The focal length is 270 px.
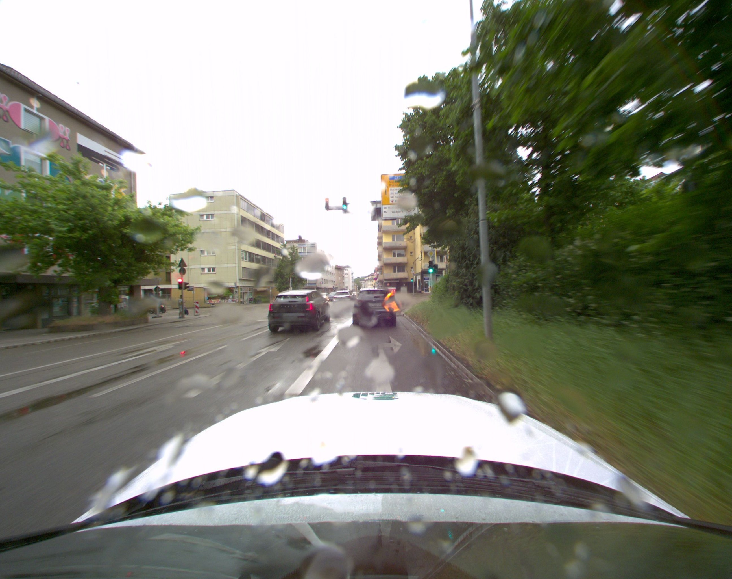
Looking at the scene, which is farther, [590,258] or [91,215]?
[91,215]

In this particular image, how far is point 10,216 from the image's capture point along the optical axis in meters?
11.6

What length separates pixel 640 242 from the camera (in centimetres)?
322

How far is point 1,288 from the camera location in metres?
16.0

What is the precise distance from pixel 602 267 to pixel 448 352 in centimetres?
320

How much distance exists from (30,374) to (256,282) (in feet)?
167

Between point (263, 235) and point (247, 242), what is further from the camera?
point (263, 235)

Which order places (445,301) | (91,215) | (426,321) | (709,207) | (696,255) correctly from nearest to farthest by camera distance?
(696,255) < (709,207) < (426,321) < (445,301) < (91,215)

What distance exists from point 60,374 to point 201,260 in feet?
154

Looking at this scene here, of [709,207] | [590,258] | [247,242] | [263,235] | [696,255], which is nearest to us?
[696,255]

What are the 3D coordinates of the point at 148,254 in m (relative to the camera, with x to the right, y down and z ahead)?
(-14.57, -2.14, 17.93)

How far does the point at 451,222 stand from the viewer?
36.9 feet

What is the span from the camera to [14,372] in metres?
5.68

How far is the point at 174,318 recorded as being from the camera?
2228cm

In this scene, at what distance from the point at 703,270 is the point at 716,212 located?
0.72 meters

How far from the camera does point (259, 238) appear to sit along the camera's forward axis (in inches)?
2150

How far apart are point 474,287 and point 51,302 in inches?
1059

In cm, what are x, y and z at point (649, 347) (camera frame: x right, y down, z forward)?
(338, 71, 333)

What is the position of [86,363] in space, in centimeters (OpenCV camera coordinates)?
(-658, 171, 633)

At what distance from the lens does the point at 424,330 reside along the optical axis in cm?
896

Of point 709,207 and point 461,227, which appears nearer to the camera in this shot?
point 709,207

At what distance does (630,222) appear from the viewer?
428 centimetres

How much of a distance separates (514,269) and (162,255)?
67.3 ft
